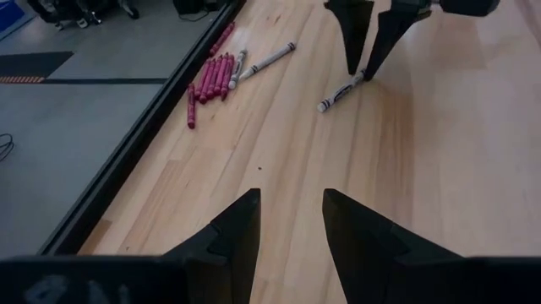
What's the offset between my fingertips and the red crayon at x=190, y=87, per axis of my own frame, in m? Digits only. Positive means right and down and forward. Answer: [-0.117, -0.016, 0.267]
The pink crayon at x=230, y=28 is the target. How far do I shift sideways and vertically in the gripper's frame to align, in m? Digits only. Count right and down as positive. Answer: [-0.079, -0.097]
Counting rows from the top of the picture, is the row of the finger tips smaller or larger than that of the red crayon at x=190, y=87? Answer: larger
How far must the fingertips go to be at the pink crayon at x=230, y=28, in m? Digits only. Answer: 0.406
